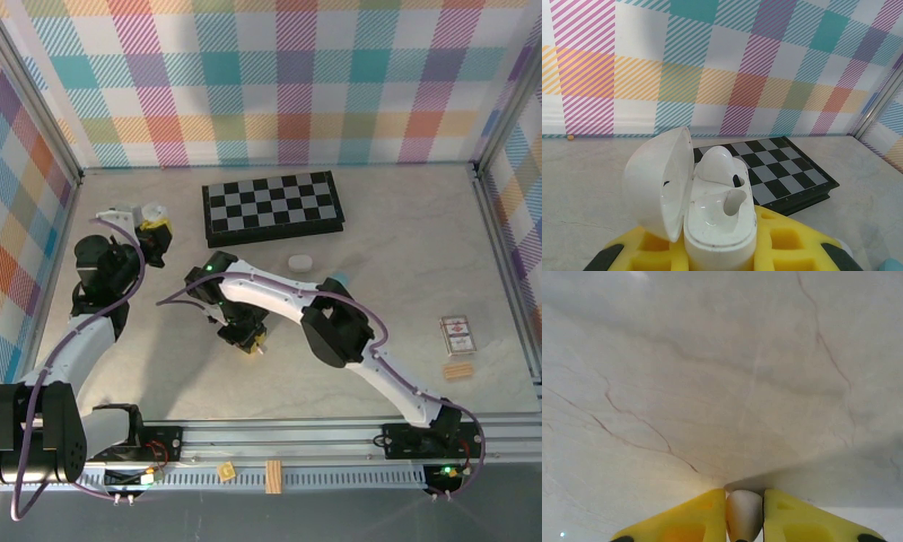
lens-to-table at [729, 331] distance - 5 cm
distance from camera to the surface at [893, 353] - 5 cm
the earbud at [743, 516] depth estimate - 8 cm
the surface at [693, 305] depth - 5 cm
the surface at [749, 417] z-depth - 7 cm
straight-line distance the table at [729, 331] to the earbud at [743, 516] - 5 cm
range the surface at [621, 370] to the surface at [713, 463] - 4 cm
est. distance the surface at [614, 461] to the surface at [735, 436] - 4 cm
